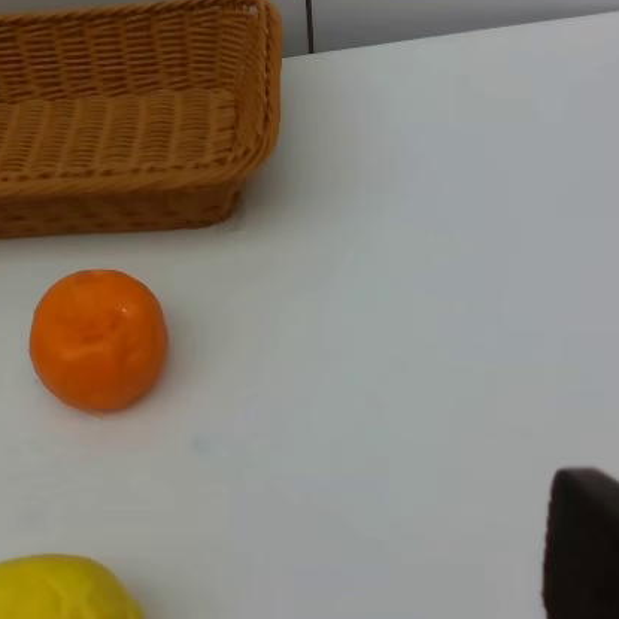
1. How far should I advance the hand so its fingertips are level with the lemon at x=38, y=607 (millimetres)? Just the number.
174
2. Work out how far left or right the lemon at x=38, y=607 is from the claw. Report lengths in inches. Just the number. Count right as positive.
-2.3
